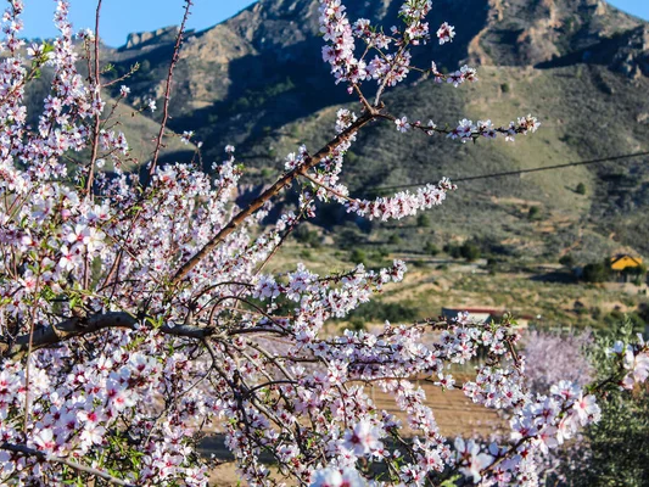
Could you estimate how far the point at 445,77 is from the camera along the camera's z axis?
351cm

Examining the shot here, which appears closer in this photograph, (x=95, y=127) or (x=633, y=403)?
(x=95, y=127)

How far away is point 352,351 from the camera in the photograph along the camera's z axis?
11.4 feet

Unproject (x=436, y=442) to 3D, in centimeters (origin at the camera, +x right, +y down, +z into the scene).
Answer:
(72, 128, 387)

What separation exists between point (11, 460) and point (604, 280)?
52.0 m

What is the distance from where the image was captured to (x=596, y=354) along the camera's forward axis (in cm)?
1411

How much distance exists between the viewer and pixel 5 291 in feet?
10.7

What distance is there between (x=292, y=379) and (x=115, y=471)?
982 mm

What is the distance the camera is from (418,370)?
3.71 m

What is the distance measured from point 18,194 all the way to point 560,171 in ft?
253

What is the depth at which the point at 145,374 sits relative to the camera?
8.21 ft

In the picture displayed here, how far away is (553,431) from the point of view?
2337 mm

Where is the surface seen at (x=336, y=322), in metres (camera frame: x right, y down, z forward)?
(0.70, 4.46, 34.31)

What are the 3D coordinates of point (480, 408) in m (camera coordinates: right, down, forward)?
(5.57, 5.89, 21.43)

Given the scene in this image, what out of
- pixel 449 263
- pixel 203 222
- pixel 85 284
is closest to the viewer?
pixel 85 284

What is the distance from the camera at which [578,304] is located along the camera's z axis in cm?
4141

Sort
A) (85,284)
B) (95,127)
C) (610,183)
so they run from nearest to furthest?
(85,284) < (95,127) < (610,183)

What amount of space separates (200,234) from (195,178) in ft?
2.32

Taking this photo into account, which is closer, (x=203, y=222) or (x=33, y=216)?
(x=33, y=216)

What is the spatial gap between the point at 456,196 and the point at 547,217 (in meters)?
10.2

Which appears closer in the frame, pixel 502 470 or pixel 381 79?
pixel 502 470

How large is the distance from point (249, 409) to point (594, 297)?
44032 millimetres

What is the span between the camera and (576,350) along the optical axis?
811 inches
